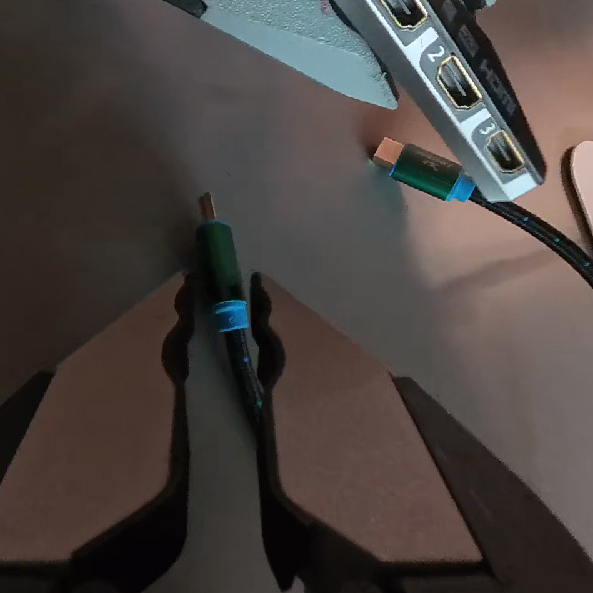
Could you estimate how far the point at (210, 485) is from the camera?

143 mm.

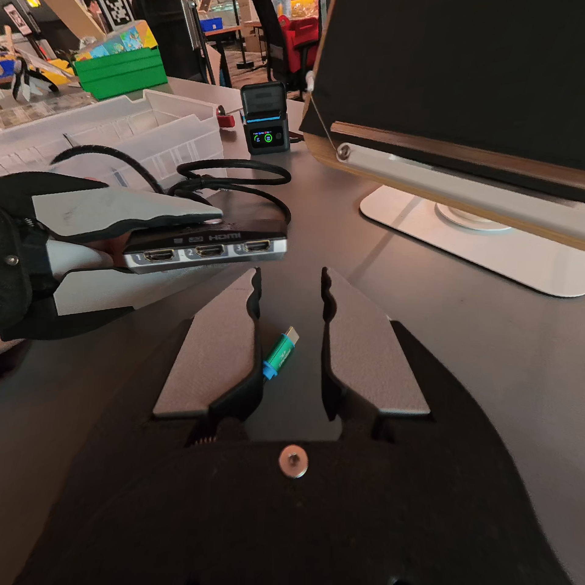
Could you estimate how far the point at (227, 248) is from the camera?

138 mm.

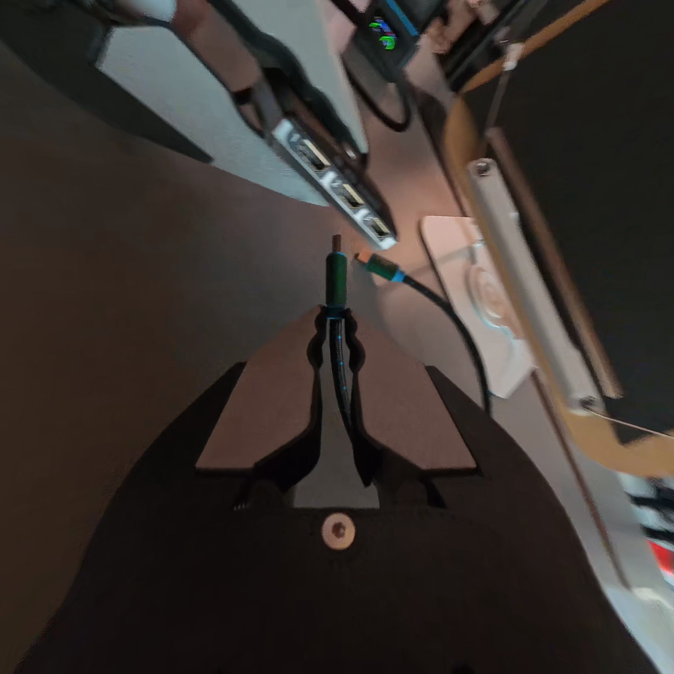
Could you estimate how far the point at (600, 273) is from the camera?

200 mm.

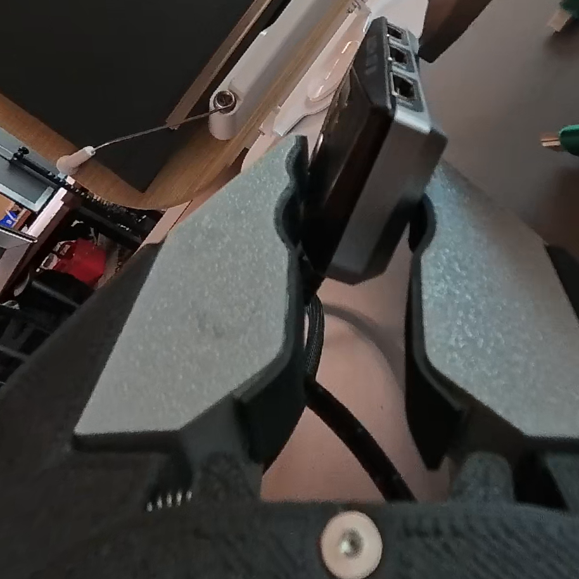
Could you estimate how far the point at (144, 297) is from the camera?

88 mm.

